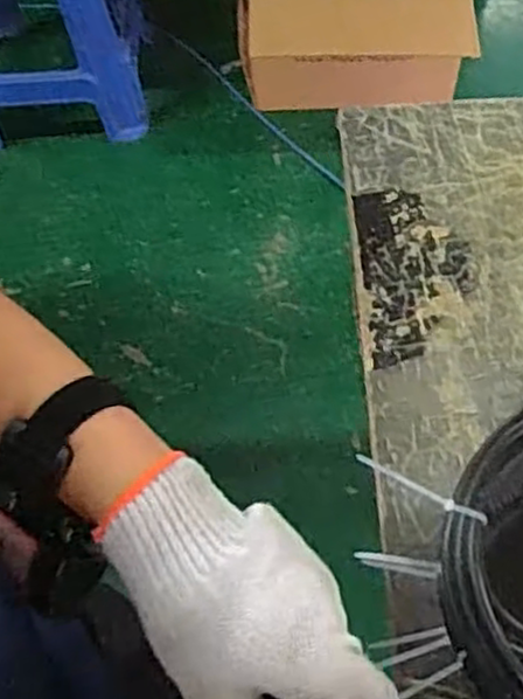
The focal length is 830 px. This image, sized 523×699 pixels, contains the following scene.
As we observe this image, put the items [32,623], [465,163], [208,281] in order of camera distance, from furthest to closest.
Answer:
[208,281] > [465,163] > [32,623]

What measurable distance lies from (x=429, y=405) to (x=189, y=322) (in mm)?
987

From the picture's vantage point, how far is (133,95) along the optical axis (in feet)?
5.715

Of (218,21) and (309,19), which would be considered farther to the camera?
(218,21)

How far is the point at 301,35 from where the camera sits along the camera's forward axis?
1.582m

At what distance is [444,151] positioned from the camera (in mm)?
853

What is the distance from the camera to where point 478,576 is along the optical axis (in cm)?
53.1

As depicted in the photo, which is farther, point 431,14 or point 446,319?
point 431,14

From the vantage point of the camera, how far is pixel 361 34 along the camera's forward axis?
1559mm

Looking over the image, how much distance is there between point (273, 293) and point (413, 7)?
63.7cm

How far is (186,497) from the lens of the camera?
1.257ft

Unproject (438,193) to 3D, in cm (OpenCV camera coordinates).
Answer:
(18.3, -16.1, 83.1)

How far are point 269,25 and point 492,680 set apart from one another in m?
1.369

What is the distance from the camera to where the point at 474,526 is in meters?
0.541

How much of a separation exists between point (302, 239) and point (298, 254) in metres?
0.037

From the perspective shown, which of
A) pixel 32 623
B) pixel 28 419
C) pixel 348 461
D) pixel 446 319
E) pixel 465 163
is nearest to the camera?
pixel 28 419

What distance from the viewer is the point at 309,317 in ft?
5.374

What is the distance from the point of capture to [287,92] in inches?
71.54

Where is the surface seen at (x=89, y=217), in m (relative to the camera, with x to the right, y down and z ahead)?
(-0.360, -0.282, 1.776)

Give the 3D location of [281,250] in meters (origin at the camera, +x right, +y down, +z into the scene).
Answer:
(0.043, -0.207, 1.716)

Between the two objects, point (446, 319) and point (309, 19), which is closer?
point (446, 319)

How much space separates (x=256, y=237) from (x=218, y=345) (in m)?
0.250

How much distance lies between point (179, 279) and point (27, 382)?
131.3cm
